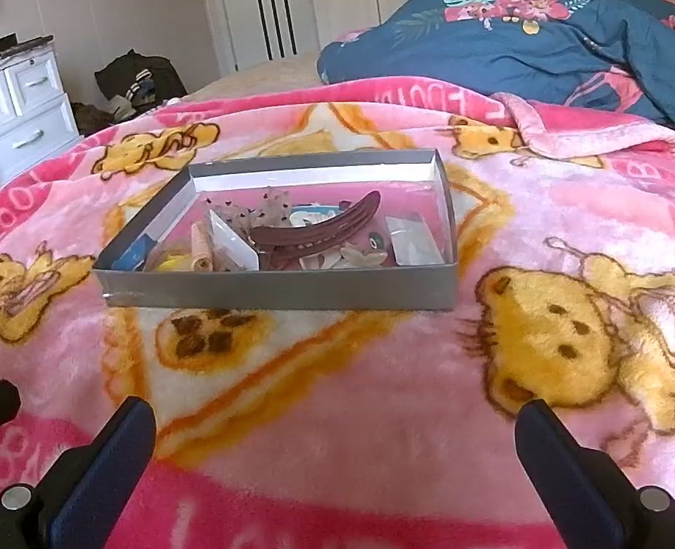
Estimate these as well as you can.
- Give me the depth of pixel (382, 147).
(A) 578 mm (B) 265 mm
- (A) 578 mm
- Give me the depth of pixel (316, 208).
(A) 150 mm (B) 261 mm (C) 453 mm
- (C) 453 mm
- Give me the depth of pixel (540, 527).
(A) 168 mm (B) 82 mm
- (A) 168 mm
- Give me the depth of pixel (269, 280).
(A) 1056 mm (B) 317 mm (C) 579 mm (D) 174 mm
- (B) 317 mm
- Give me the depth of pixel (348, 362).
(A) 278 mm (B) 188 mm (C) 127 mm (D) 85 mm
- (A) 278 mm
